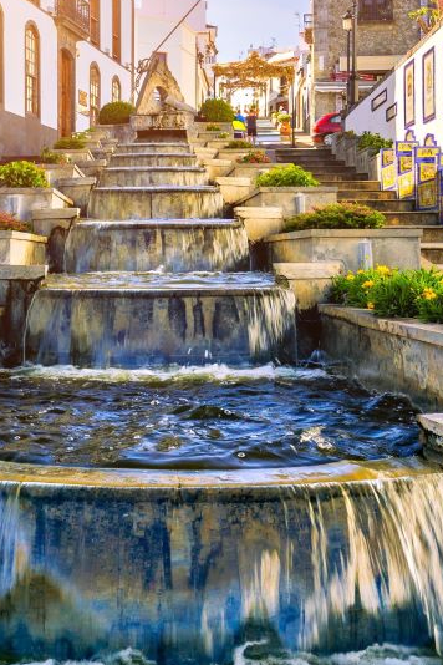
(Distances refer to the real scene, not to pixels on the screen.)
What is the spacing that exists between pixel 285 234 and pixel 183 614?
312 inches

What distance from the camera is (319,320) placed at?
34.1 ft

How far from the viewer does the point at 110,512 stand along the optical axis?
15.5ft

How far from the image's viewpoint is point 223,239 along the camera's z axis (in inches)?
504

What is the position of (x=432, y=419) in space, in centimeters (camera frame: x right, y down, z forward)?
(119, 50, 556)

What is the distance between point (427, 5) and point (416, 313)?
32.8 m

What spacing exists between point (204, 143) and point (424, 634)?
20.7 metres

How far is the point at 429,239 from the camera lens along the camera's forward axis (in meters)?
15.0

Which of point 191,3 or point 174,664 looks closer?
point 174,664

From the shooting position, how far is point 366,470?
522cm

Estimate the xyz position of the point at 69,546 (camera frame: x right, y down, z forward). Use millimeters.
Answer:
(-749, 1048, 4692)

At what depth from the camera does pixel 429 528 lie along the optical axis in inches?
199

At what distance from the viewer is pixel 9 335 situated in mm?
10190

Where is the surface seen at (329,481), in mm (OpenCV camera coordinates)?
(542, 751, 4894)

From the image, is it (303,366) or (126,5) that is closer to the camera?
(303,366)

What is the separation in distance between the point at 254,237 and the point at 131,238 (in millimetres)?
1817

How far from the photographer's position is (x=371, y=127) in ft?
96.5

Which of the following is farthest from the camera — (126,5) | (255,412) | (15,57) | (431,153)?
(126,5)

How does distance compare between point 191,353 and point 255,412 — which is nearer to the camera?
point 255,412

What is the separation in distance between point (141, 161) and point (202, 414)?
14015 millimetres

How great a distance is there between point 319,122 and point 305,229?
26.3 meters

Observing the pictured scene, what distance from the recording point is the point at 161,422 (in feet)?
23.1

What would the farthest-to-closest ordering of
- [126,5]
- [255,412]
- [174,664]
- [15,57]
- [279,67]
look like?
[279,67] > [126,5] > [15,57] > [255,412] > [174,664]
